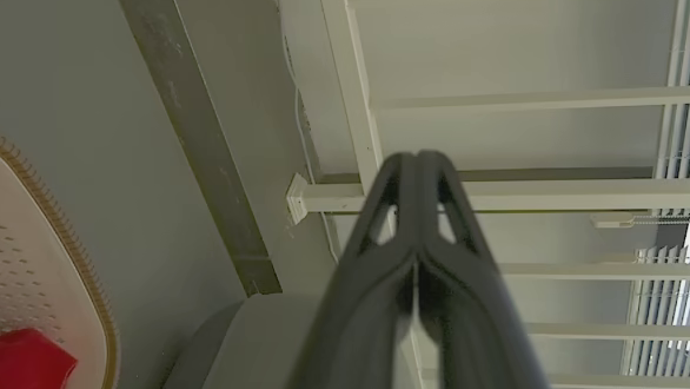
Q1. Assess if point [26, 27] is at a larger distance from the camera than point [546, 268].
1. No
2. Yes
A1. 1

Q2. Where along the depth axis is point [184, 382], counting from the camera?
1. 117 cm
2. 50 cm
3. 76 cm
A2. 3

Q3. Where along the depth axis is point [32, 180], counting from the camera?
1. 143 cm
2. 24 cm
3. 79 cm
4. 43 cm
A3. 4

